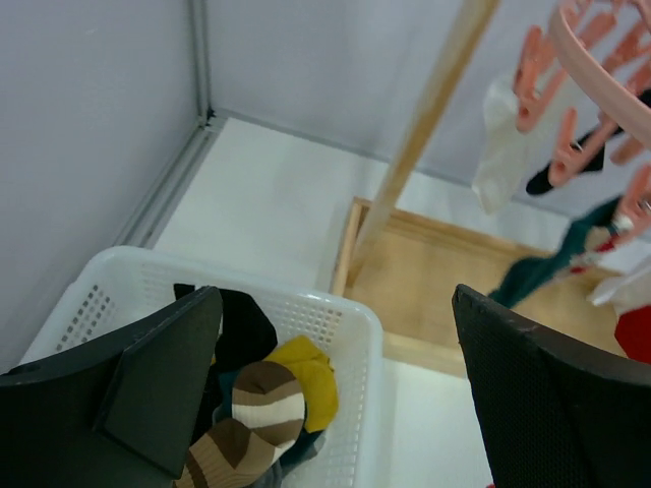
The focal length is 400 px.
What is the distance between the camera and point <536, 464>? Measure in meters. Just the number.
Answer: 0.087
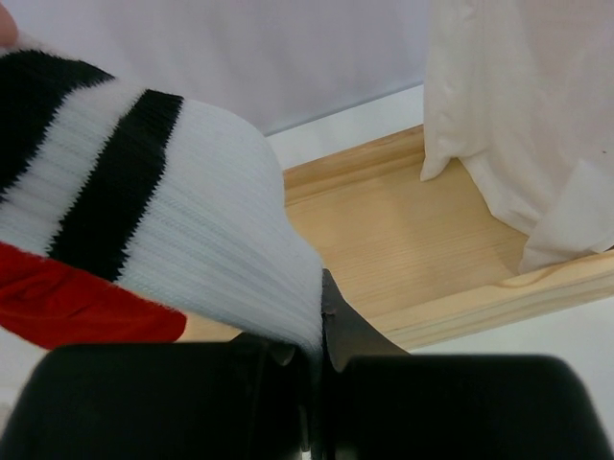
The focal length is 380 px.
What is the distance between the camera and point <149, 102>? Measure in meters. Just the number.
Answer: 0.076
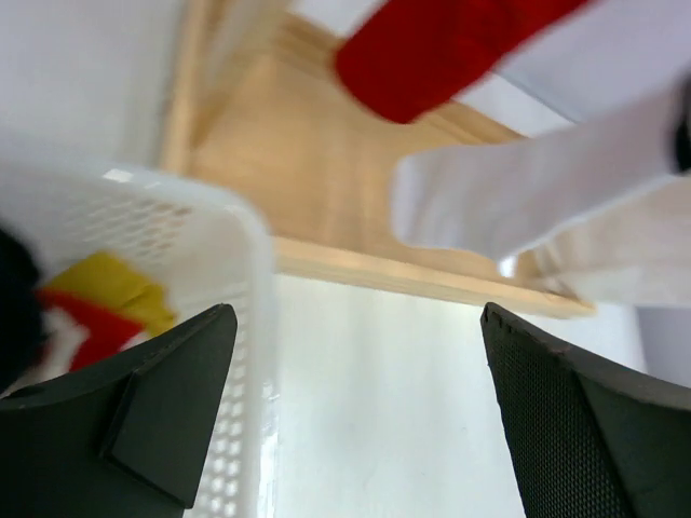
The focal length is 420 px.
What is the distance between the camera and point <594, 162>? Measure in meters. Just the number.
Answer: 0.228
